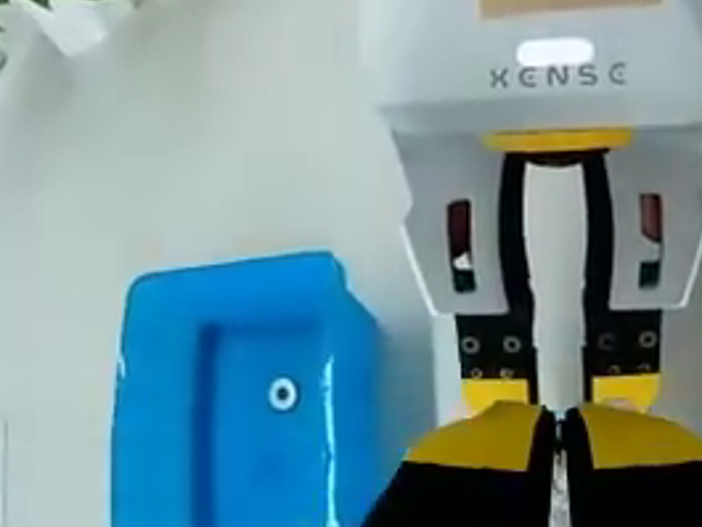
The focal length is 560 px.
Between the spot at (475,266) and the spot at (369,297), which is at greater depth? the spot at (369,297)
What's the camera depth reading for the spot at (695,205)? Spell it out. five inches
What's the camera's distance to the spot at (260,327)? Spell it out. eleven inches
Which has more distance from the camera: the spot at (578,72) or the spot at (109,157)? the spot at (109,157)
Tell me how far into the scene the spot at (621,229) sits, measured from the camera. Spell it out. five inches
